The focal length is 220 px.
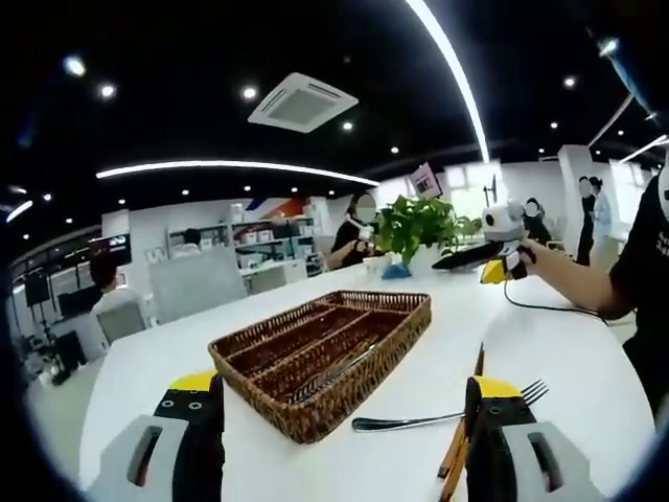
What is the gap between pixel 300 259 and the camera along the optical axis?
3209 mm

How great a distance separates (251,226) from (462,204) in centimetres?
482.2

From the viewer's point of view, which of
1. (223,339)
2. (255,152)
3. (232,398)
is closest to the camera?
(232,398)

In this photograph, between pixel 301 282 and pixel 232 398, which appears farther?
pixel 301 282

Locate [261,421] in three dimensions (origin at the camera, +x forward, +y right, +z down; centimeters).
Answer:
(19.2, -9.5, 16.9)

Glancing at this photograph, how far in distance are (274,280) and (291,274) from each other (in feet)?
0.90

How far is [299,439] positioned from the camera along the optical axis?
15.9cm

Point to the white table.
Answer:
(544,345)

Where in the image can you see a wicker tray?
[410,310]

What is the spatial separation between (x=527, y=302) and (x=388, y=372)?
363mm

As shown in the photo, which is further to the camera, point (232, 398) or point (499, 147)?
point (499, 147)

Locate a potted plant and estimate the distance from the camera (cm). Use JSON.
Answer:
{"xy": [418, 224], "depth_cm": 72.0}

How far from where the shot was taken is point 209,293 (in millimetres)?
842

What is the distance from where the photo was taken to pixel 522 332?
266mm

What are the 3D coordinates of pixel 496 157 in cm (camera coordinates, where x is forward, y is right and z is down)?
(367.6, 340.9, -259.3)

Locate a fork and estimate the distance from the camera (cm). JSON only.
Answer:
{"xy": [439, 418], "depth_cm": 16.5}

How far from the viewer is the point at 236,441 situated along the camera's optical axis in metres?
0.16

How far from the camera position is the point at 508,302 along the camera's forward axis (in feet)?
1.29

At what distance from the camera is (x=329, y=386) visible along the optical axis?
7.17 inches

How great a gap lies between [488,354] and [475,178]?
17.053 feet

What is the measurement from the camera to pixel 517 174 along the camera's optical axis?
3476mm
